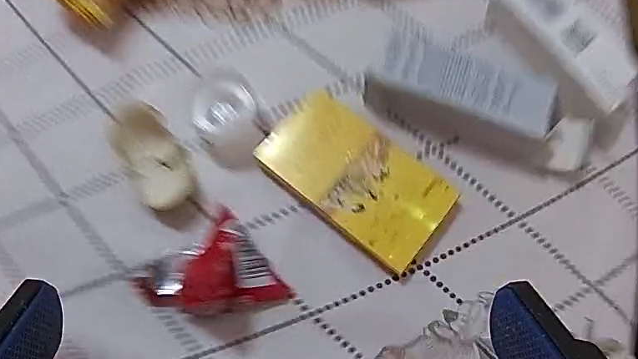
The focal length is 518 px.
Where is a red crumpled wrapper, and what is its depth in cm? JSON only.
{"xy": [213, 277], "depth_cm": 24.1}
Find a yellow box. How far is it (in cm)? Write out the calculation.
Location: (357, 189)
Opposite edges: (281, 120), (431, 236)
Size in pixels = sqrt((431 - 281)^2 + (236 - 120)^2) = 190 px
Physical size: about 10.3 cm
Depth = focal length * physical size / size in pixels = 518 * 10.3 / 190 = 28.1 cm
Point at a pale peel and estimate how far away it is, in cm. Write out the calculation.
Location: (154, 159)
Opposite edges: (124, 105), (180, 206)
Size in pixels = sqrt((180 - 124)^2 + (206 - 105)^2) = 115 px
Physical size: about 6.6 cm
Depth = focal length * physical size / size in pixels = 518 * 6.6 / 115 = 29.7 cm
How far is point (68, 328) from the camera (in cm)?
26.4
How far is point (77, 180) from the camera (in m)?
0.30
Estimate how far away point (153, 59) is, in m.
0.32
